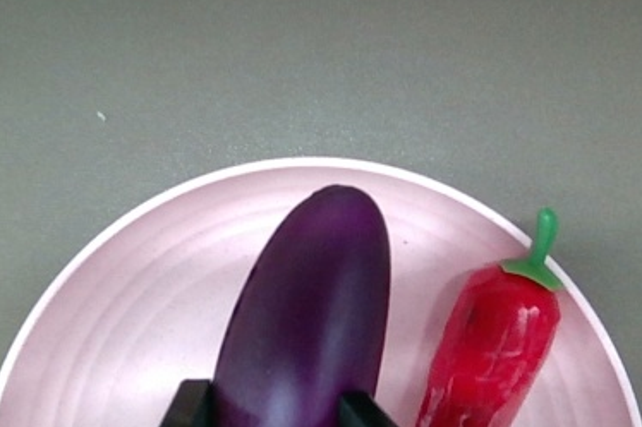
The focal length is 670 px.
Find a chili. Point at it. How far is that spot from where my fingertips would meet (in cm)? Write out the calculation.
Where the fingertips would meet: at (279, 418), depth ≈ 16.4 cm
Chili: at (496, 348), depth ≈ 18.9 cm
Forward = object depth - fingertip depth = 18.9 - 16.4 = 2.5 cm
Right of the fingertips ≈ 6.0 cm
Down from the fingertips ≈ -1.0 cm
Straight-line distance = sqrt(forward^2 + right^2 + down^2) = sqrt(2.5^2 + 6.0^2 + (-1.0)^2) = 6.6 cm
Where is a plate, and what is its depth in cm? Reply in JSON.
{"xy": [109, 331], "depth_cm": 20.9}
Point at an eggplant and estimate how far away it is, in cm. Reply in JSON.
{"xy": [306, 312], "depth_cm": 14.8}
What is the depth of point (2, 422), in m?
0.20
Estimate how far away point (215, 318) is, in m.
0.22
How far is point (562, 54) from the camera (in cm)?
23.3
